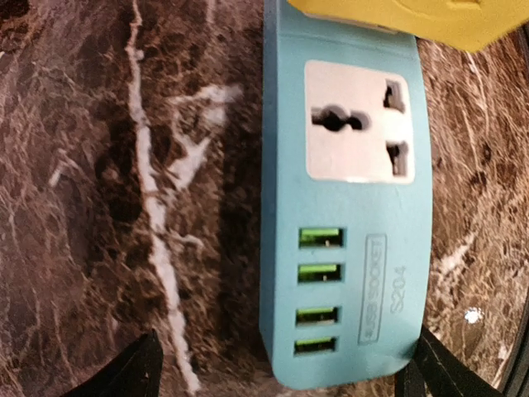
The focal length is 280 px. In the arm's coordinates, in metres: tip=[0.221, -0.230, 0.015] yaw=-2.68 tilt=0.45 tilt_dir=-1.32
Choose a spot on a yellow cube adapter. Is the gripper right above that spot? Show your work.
Yellow cube adapter: pixel (413, 16)
Where the gripper would land: (264, 350)
Gap right in the image ≈ 0.031 m
Gap up in the image ≈ 0.094 m
Image right, in the arm's axes = (cos(yaw), sin(yaw)) = (cos(-2.68), sin(-2.68)) = (-0.895, -0.445)
Image up, in the arm's axes = (-sin(yaw), cos(yaw)) = (0.445, -0.895)
Move = gap right × image right + gap up × image up = 0.031 × (-0.895, -0.445) + 0.094 × (0.445, -0.895) = (0.014, -0.098) m
Target = tip + move = (0.221, -0.230) + (0.014, -0.098) = (0.235, -0.328) m
Distance to move = √(0.014² + (-0.098)²) = 0.099 m
Lined up (within 0.02 m)? 0.099 ≥ 0.02, so no
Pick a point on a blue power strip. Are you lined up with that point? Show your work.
Blue power strip: pixel (346, 249)
Where the gripper would land: (264, 350)
Gap right in the image ≈ 0.019 m
Gap up in the image ≈ 0.040 m
Image right, in the arm's axes = (cos(yaw), sin(yaw)) = (cos(-2.68), sin(-2.68)) = (-0.895, -0.445)
Image up, in the arm's axes = (-sin(yaw), cos(yaw)) = (0.445, -0.895)
Move = gap right × image right + gap up × image up = 0.019 × (-0.895, -0.445) + 0.040 × (0.445, -0.895) = (0.001, -0.044) m
Target = tip + move = (0.221, -0.230) + (0.001, -0.044) = (0.222, -0.274) m
Distance to move = √(0.001² + (-0.044)²) = 0.044 m
Lined up (within 0.02 m)? 0.044 ≥ 0.02, so no
